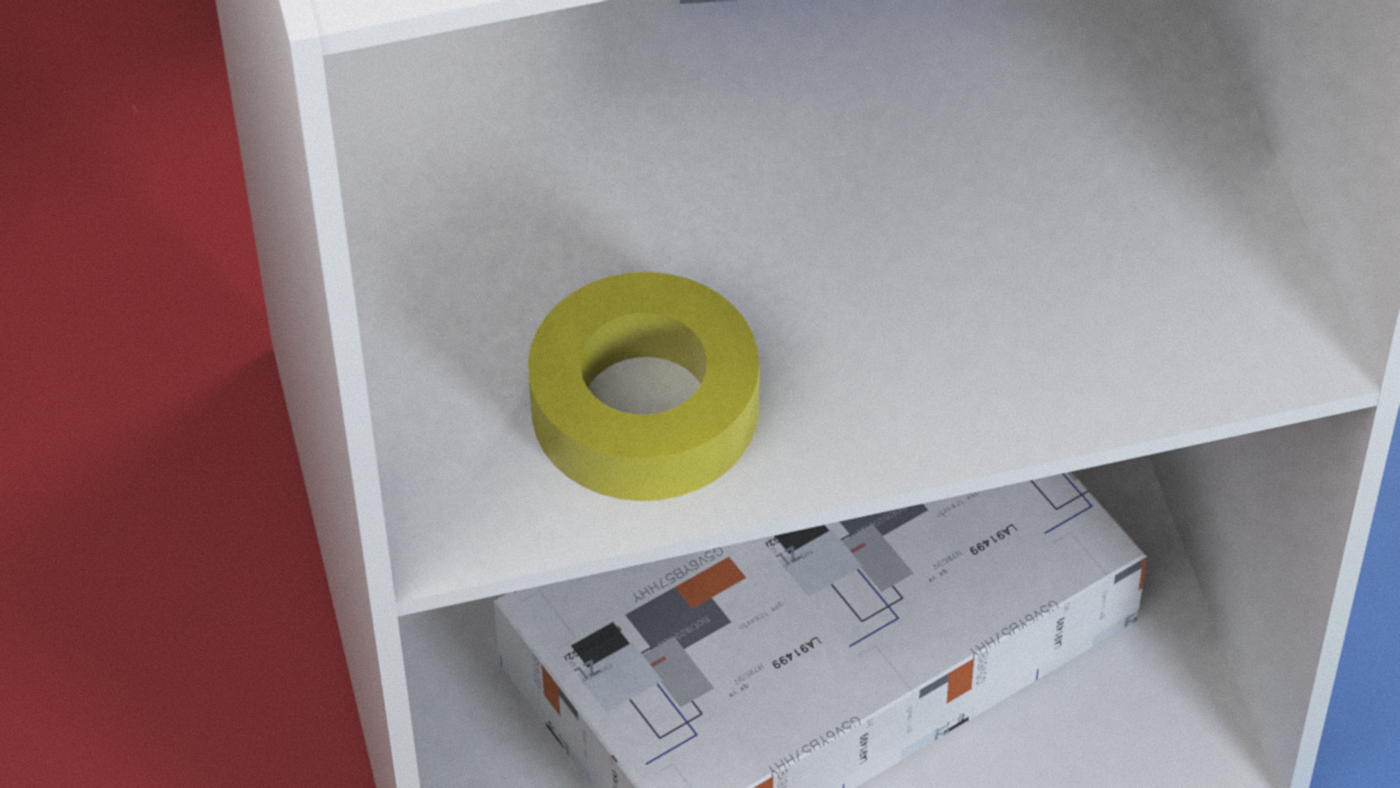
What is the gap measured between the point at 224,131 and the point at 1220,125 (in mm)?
420

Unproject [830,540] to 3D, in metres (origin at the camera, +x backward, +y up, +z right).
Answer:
(-1.173, -0.045, 0.040)

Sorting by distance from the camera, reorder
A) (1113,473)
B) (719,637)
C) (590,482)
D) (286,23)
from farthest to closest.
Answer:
(1113,473), (719,637), (590,482), (286,23)

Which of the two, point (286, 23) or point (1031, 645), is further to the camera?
point (1031, 645)

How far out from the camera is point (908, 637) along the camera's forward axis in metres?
1.152

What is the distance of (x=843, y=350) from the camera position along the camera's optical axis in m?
0.998

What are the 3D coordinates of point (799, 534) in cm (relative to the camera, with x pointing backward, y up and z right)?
(-117.4, -4.3, 3.0)

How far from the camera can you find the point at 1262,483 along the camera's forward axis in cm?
111.3

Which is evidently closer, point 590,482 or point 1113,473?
point 590,482

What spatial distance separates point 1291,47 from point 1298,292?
0.064 metres

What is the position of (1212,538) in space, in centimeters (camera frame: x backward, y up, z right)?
(-117.9, -4.4, 15.7)

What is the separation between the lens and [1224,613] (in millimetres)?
1184

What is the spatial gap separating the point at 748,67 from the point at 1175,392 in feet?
0.509

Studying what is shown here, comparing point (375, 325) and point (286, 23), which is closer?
point (286, 23)

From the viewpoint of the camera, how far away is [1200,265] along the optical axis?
3.325 ft

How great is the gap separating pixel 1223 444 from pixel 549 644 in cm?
20.9

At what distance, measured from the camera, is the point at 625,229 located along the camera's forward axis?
40.24 inches

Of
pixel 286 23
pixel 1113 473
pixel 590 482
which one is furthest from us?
pixel 1113 473

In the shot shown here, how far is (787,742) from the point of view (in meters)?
1.131

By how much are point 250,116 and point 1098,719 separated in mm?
324

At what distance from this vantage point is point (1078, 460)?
0.979 m

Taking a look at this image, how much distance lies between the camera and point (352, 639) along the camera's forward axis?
1.116 m

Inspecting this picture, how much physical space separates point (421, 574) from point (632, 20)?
19.0 centimetres
